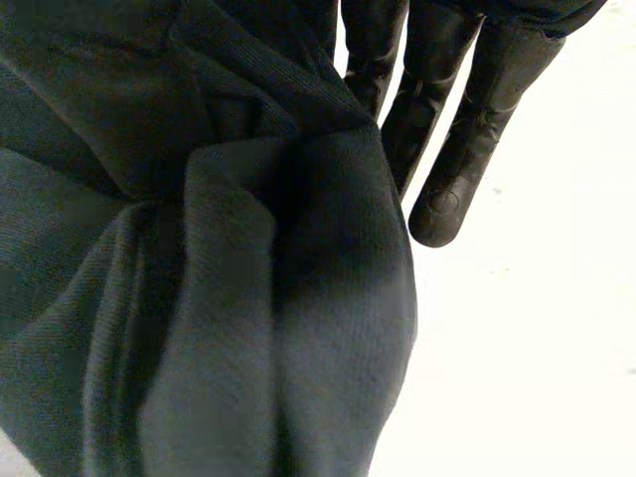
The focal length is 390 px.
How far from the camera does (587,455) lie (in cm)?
44.0

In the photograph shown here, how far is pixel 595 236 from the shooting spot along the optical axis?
509 mm

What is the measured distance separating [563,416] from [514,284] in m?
0.177

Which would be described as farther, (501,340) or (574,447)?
(501,340)

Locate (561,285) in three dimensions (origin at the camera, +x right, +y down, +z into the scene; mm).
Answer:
(336, 68, 527)

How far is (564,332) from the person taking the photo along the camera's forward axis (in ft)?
1.724

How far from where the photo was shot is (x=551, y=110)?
53.3 cm

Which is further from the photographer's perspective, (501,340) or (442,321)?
(501,340)

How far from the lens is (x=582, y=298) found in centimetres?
51.6

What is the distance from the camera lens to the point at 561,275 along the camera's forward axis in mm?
527

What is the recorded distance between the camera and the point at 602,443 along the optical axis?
0.506 m

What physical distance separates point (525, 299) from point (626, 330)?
11.9 cm

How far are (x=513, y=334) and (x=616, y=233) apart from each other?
7.38 inches

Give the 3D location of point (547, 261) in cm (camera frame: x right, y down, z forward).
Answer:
(32.0, 3.7, 53.5)

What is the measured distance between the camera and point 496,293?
56.6 centimetres

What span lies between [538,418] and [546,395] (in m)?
0.126

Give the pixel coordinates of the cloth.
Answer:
(249,299)
